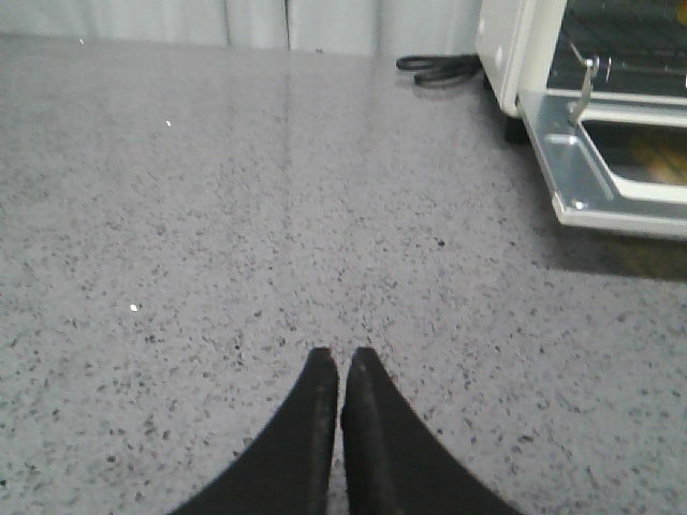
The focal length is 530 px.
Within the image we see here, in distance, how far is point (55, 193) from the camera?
11.83 inches

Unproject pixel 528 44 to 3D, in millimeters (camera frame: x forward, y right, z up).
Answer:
(343, 119, 123)

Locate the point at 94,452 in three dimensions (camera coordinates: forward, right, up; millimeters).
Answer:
(161, -75, -65)

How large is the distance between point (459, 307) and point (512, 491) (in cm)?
8.3

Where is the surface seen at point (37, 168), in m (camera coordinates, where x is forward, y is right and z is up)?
(0.327, -0.188, 0.041)

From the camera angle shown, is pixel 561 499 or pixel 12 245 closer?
pixel 561 499

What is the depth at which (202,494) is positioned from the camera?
6.4cm

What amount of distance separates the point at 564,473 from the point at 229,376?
11.2 centimetres

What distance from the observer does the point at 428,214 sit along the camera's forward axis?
294 mm

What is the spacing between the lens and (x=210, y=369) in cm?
19.0

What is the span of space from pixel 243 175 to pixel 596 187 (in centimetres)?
19.8

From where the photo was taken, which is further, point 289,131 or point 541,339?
point 289,131

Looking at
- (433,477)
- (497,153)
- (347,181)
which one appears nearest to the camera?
(433,477)

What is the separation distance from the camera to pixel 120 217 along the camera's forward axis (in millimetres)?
280

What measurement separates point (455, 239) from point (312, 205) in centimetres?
8.2

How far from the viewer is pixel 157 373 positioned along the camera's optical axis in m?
0.19

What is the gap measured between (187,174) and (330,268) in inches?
5.26

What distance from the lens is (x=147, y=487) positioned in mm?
151

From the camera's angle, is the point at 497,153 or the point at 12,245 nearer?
the point at 12,245

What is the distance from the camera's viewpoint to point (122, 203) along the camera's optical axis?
293 mm

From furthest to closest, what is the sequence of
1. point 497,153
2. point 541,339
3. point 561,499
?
1. point 497,153
2. point 541,339
3. point 561,499

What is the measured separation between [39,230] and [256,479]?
0.25 m

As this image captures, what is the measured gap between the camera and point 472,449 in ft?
0.54
